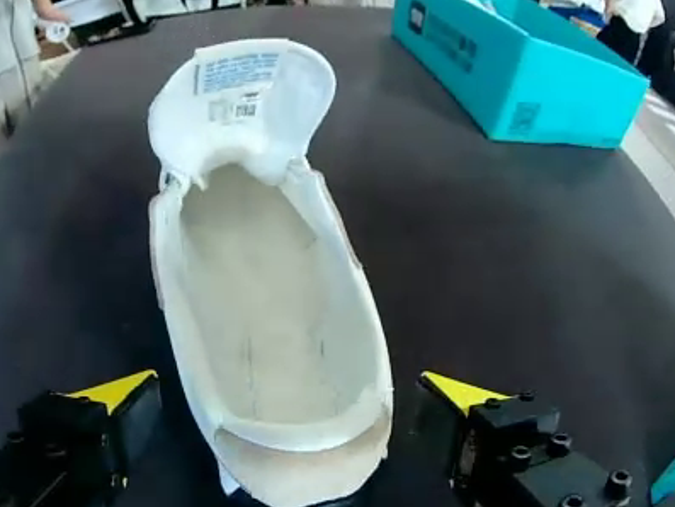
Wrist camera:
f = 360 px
### What is the depth value of point 555,67?
A) 511 millimetres
B) 844 millimetres
C) 309 millimetres
C) 309 millimetres

### What is the depth value of point 471,252?
A) 77 millimetres
B) 183 millimetres
C) 283 millimetres
D) 118 millimetres
C) 283 millimetres

### What is the depth value of point 359,230?
A) 285 millimetres
B) 618 millimetres
C) 419 millimetres
A) 285 millimetres

### What is the depth value of point 148,99?
A) 202 millimetres
B) 769 millimetres
C) 103 millimetres
D) 394 millimetres
D) 394 millimetres

### What is the depth value of point 478,310?
A) 399 millimetres
B) 251 millimetres
C) 158 millimetres
D) 633 millimetres
B) 251 millimetres

### What is the depth value of point 371,65?
A) 4449 millimetres
B) 2124 millimetres
C) 484 millimetres
D) 1014 millimetres
C) 484 millimetres

### Give me the range from the camera to point 531,371.
A) 224 millimetres
B) 158 millimetres
A) 224 millimetres

